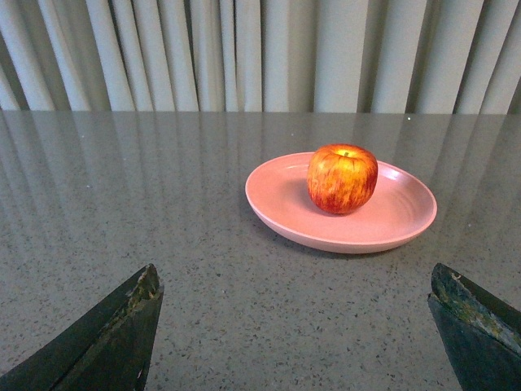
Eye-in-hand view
Which is closest to the gripper fingers — the apple at (x=343, y=170) or the plate at (x=400, y=209)?
the apple
